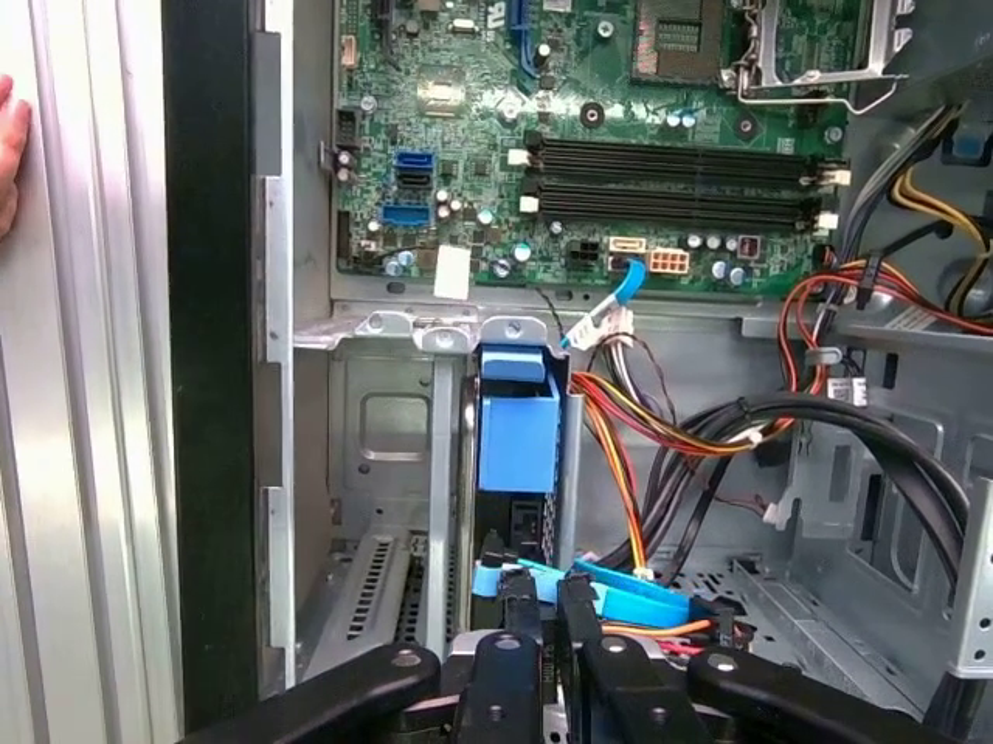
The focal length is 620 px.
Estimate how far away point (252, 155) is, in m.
0.142
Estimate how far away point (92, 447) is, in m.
0.327
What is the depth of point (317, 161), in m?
0.273
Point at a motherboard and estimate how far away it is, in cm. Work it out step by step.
Location: (567, 140)
Edges: (335, 131), (839, 151)
Apparent size = √((839 − 335)² + (151 − 131)²) = 504 px
Physical size ≈ 24.8 cm
Depth = focal length × physical size / apparent size = 620 × 24.8 / 504 = 30.5 cm
